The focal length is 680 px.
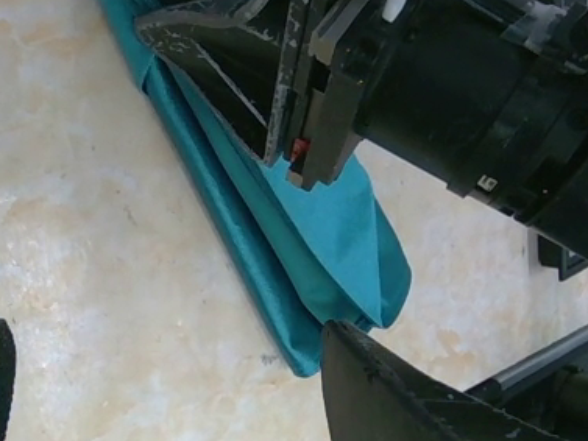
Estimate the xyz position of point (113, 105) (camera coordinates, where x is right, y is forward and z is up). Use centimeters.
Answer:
(-7.8, 28.4, 5.0)

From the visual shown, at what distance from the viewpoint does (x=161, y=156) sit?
304mm

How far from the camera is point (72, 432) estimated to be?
0.28 meters

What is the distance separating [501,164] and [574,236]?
0.03 meters

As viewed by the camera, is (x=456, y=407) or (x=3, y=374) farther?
(x=3, y=374)

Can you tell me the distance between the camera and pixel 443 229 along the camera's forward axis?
1.536 ft

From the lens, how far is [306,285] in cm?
35.4

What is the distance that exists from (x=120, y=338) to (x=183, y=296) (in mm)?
38

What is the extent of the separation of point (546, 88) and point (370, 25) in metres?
0.05

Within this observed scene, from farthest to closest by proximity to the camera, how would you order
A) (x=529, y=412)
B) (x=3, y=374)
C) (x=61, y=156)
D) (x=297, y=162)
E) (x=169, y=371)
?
(x=529, y=412)
(x=169, y=371)
(x=61, y=156)
(x=297, y=162)
(x=3, y=374)

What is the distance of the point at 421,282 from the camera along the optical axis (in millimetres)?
455

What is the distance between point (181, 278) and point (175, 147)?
62 mm

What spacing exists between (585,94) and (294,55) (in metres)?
0.08

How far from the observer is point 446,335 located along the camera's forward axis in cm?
48.1

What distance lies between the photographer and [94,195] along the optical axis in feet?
0.92

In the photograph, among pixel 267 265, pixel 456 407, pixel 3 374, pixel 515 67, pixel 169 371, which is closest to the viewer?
pixel 456 407

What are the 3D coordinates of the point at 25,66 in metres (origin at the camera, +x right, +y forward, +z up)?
(-0.106, 0.254, 0.061)

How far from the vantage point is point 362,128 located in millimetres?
215

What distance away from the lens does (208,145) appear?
31.1cm

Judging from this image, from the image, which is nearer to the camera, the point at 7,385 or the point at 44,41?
the point at 7,385

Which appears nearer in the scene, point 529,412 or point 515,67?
point 515,67

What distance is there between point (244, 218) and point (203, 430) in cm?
10.9

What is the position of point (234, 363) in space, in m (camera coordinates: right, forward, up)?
(-0.031, 0.345, -0.074)
